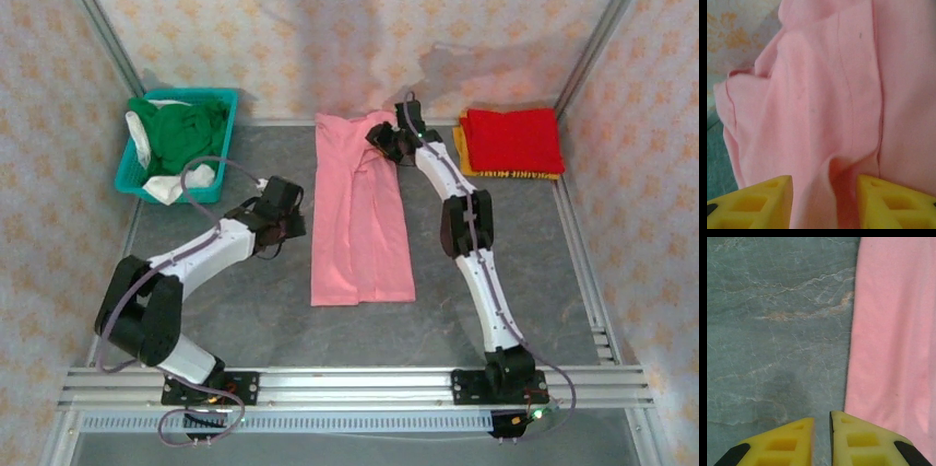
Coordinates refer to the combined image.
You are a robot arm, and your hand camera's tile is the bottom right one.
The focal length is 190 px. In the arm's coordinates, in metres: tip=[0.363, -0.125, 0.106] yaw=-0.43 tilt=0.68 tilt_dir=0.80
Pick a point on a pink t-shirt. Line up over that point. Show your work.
Pink t-shirt: pixel (908, 332)
Going straight down, the gripper lands at: (798, 404)
Gap right in the image ≈ 0.125 m
Gap up in the image ≈ 0.077 m
Image right, in the arm's axes = (cos(yaw), sin(yaw)) = (cos(-0.43), sin(-0.43)) = (0.909, -0.417)
Image up, in the arm's axes = (-sin(yaw), cos(yaw)) = (0.417, 0.909)
Move = gap right · image right + gap up · image up = 0.125 · (0.909, -0.417) + 0.077 · (0.417, 0.909) = (0.146, 0.018) m
Target = tip + move = (0.363, -0.125) + (0.146, 0.018) = (0.509, -0.107) m
Distance to move = √(0.146² + 0.018²) = 0.147 m
Lined up already (within 0.02 m)? 0.147 ≥ 0.02, so no
